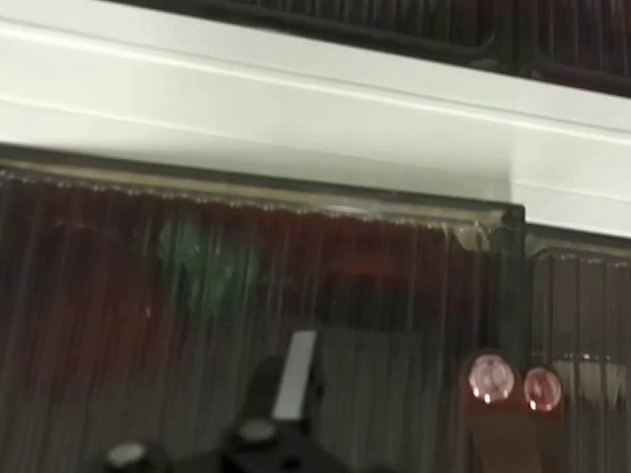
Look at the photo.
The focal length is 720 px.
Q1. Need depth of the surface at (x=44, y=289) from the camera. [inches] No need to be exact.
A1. Roughly 10 in from the viewpoint.

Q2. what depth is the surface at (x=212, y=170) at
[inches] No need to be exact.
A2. Maybe 11 in.

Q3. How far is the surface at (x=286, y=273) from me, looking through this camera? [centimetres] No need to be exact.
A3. The camera is 26 cm from the surface at (x=286, y=273).

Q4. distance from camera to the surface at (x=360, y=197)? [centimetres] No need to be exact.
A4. Maybe 27 cm.

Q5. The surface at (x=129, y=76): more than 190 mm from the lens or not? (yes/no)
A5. Yes

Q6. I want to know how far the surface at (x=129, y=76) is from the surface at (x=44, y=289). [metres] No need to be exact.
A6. Straight line: 0.08 m.

